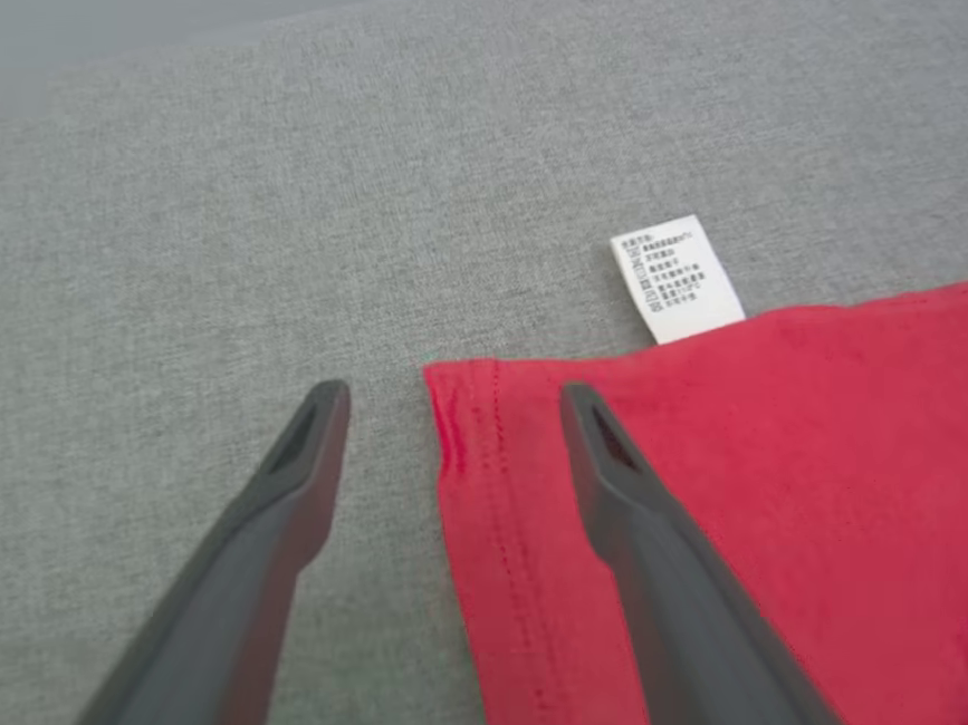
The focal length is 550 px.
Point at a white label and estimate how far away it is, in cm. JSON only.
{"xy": [679, 279], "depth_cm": 14.6}
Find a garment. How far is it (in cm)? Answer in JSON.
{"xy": [875, 511], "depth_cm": 13.0}
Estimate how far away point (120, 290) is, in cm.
15.5
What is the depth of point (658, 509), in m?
0.07
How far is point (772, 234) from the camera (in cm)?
15.2
